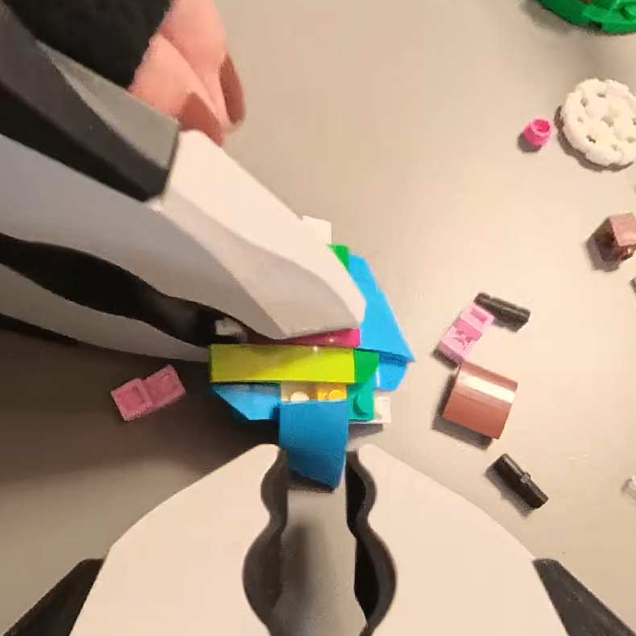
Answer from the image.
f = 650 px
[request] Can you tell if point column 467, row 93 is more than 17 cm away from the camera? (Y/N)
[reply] Y.
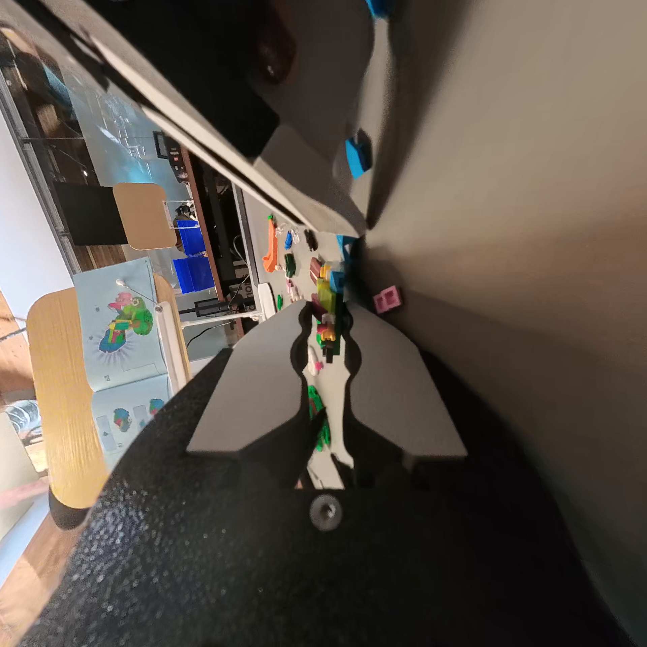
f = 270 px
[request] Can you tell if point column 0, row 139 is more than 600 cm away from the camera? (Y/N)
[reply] N.
